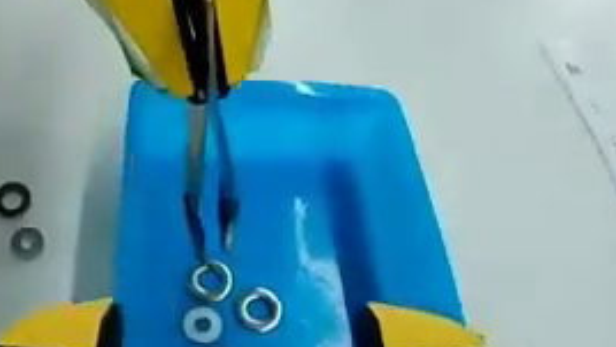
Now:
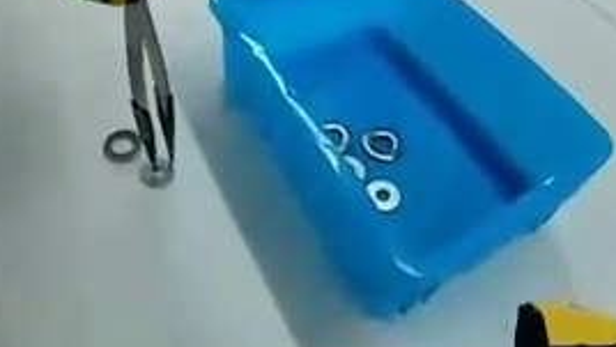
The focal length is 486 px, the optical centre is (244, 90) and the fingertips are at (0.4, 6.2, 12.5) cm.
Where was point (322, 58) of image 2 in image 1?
[269, 177]
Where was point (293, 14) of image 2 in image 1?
[260, 122]
